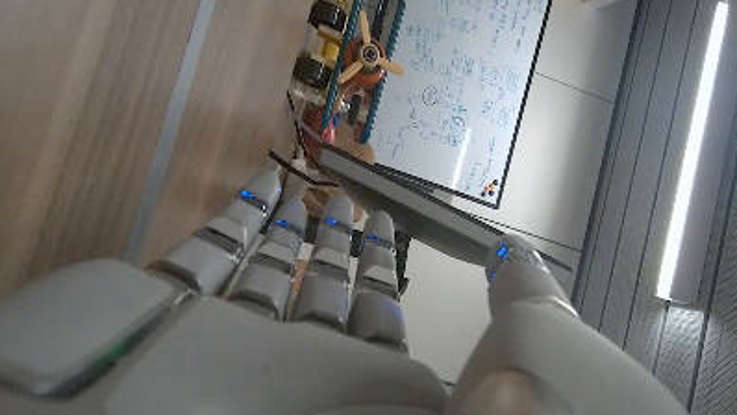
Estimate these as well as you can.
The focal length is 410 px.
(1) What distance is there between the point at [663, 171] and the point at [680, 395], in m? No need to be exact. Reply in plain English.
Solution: From the point at [663, 171] to the point at [680, 395] it is 0.93 meters.
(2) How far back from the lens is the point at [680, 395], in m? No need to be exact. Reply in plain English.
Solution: The distance from the camera to the point at [680, 395] is 1.45 meters.
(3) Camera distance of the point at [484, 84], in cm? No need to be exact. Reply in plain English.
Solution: Along the camera's viewing axis, the point at [484, 84] is 206 centimeters out.
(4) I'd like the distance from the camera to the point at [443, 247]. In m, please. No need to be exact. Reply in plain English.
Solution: In camera coordinates, the point at [443, 247] has a depth of 0.56 meters.
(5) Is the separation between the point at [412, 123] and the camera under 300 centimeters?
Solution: yes
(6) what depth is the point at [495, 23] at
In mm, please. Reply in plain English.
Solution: From the viewpoint of this photo, the point at [495, 23] is 2070 millimeters away.
